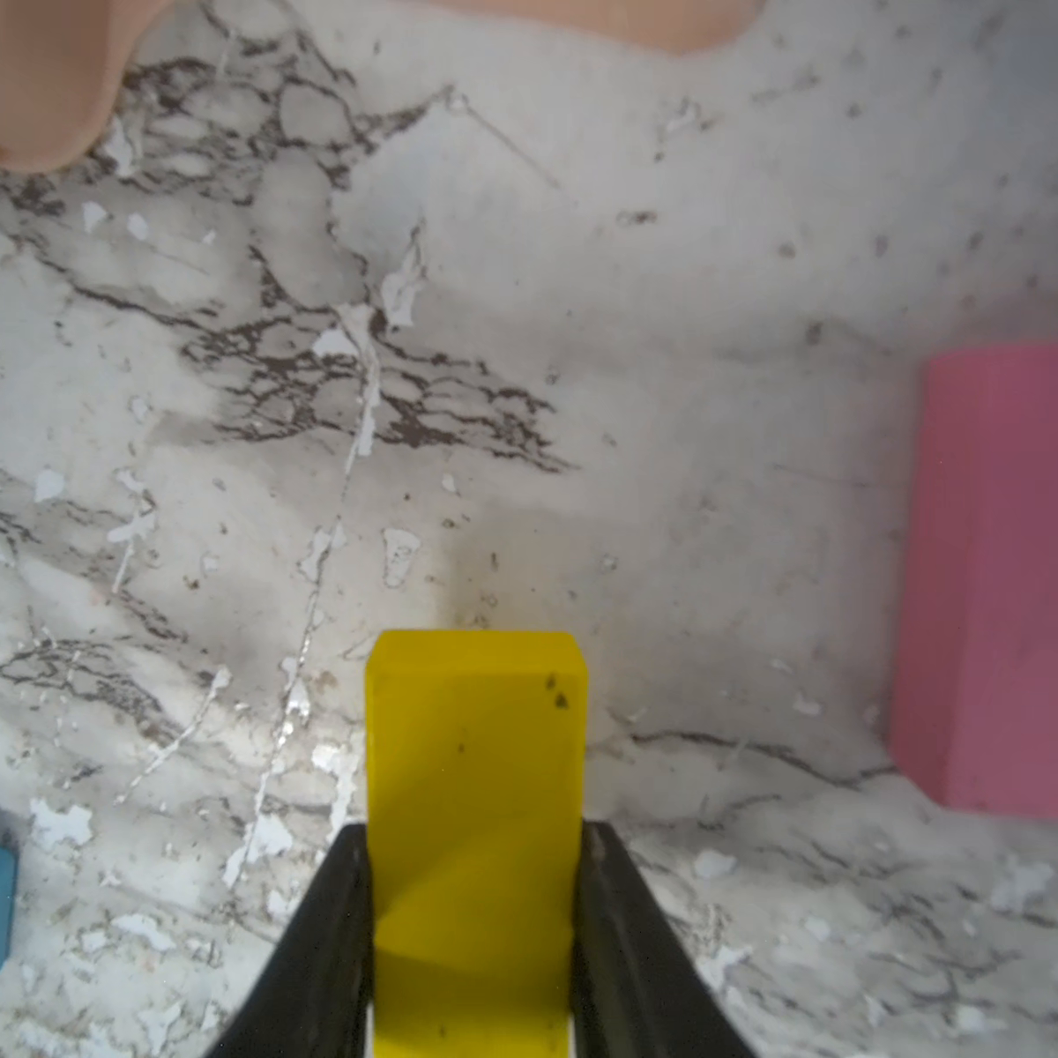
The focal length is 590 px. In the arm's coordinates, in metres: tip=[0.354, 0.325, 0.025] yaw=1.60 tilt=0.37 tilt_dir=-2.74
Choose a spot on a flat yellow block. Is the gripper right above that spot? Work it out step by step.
Flat yellow block: pixel (476, 778)
Spot straight below the gripper: (464, 864)
Gap right in the picture ≈ 0.003 m
Gap up in the picture ≈ 0.021 m
Picture right, in the arm's axes = (cos(yaw), sin(yaw)) = (cos(1.60), sin(1.60)) = (-0.029, 1.000)
Picture up, in the arm's axes = (-sin(yaw), cos(yaw)) = (-1.000, -0.029)
Move = gap right × picture right + gap up × picture up = 0.003 × (-0.029, 1.000) + 0.021 × (-1.000, -0.029) = (-0.021, 0.002) m
New position = tip + move = (0.354, 0.325) + (-0.021, 0.002) = (0.333, 0.327) m
Distance to move = √((-0.021)² + 0.002²) = 0.021 m
Lined up (within 0.02 m)? 0.021 ≥ 0.02, so no
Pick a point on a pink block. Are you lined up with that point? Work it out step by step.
Pink block: pixel (1057, 585)
Spot straight below the gripper: (464, 864)
Gap right in the picture ≈ 0.078 m
Gap up in the picture ≈ 0.046 m
Picture right, in the arm's axes = (cos(yaw), sin(yaw)) = (cos(1.60), sin(1.60)) = (-0.029, 1.000)
Picture up, in the arm's axes = (-sin(yaw), cos(yaw)) = (-1.000, -0.029)
Move = gap right × picture right + gap up × picture up = 0.078 × (-0.029, 1.000) + 0.046 × (-1.000, -0.029) = (-0.048, 0.077) m
New position = tip + move = (0.354, 0.325) + (-0.048, 0.077) = (0.306, 0.402) m
Distance to move = √((-0.048)² + 0.077²) = 0.091 m
Lined up (within 0.02 m)? 0.091 ≥ 0.02, so no
